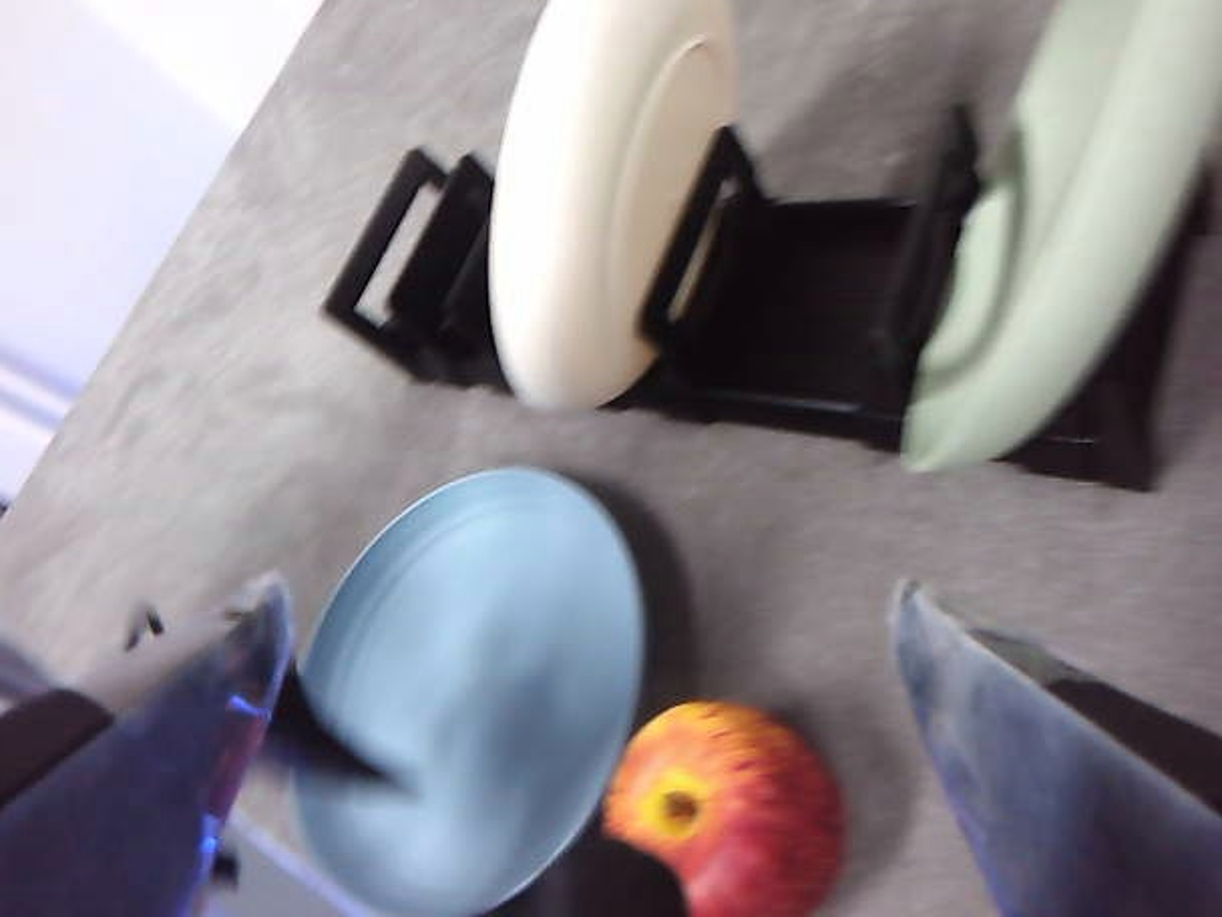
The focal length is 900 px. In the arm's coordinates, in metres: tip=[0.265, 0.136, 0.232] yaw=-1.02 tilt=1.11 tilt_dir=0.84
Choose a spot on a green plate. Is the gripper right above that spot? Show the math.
Green plate: at (1062, 216)
Spot straight below the gripper: (937, 889)
Error right in the picture ≈ 0.085 m
Error up in the picture ≈ 0.097 m
Picture right, in the arm's axes = (cos(yaw), sin(yaw)) = (cos(-1.02), sin(-1.02)) = (0.523, -0.852)
Picture up, in the arm's axes = (-sin(yaw), cos(yaw)) = (0.852, 0.523)
Move = error right × picture right + error up × picture up = 0.085 × (0.523, -0.852) + 0.097 × (0.852, 0.523) = (0.127, -0.022) m
Target = tip + move = (0.265, 0.136) + (0.127, -0.022) = (0.392, 0.114) m
Length of the move = √(0.127² + (-0.022)²) = 0.129 m
Lined up (within 0.02 m)? 0.129 ≥ 0.02, so no
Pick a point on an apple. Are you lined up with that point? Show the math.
Apple: at (730, 799)
Spot straight below the gripper: (937, 889)
Error right in the picture ≈ -0.042 m
Error up in the picture ≈ 0.018 m
Picture right, in the arm's axes = (cos(yaw), sin(yaw)) = (cos(-1.02), sin(-1.02)) = (0.523, -0.852)
Picture up, in the arm's axes = (-sin(yaw), cos(yaw)) = (0.852, 0.523)
Move = error right × picture right + error up × picture up = -0.042 × (0.523, -0.852) + 0.018 × (0.852, 0.523) = (-0.007, 0.045) m
Target = tip + move = (0.265, 0.136) + (-0.007, 0.045) = (0.258, 0.181) m
Length of the move = √((-0.007)² + 0.045²) = 0.046 m
Lined up (within 0.02 m)? 0.046 ≥ 0.02, so no
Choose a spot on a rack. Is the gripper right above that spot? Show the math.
Rack: at (821, 336)
Spot straight below the gripper: (937, 889)
Error right in the picture ≈ 0.003 m
Error up in the picture ≈ 0.219 m
Picture right, in the arm's axes = (cos(yaw), sin(yaw)) = (cos(-1.02), sin(-1.02)) = (0.523, -0.852)
Picture up, in the arm's axes = (-sin(yaw), cos(yaw)) = (0.852, 0.523)
Move = error right × picture right + error up × picture up = 0.003 × (0.523, -0.852) + 0.219 × (0.852, 0.523) = (0.188, 0.112) m
Target = tip + move = (0.265, 0.136) + (0.188, 0.112) = (0.453, 0.248) m
Length of the move = √(0.188² + 0.112²) = 0.219 m
Lined up (within 0.02 m)? 0.219 ≥ 0.02, so no
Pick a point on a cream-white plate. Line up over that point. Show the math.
Cream-white plate: at (599, 175)
Spot straight below the gripper: (937, 889)
Error right in the picture ≈ -0.029 m
Error up in the picture ≈ 0.187 m
Picture right, in the arm's axes = (cos(yaw), sin(yaw)) = (cos(-1.02), sin(-1.02)) = (0.523, -0.852)
Picture up, in the arm's axes = (-sin(yaw), cos(yaw)) = (0.852, 0.523)
Move = error right × picture right + error up × picture up = -0.029 × (0.523, -0.852) + 0.187 × (0.852, 0.523) = (0.144, 0.123) m
Target = tip + move = (0.265, 0.136) + (0.144, 0.123) = (0.409, 0.259) m
Length of the move = √(0.144² + 0.123²) = 0.189 m
Lined up already (within 0.02 m)? 0.189 ≥ 0.02, so no
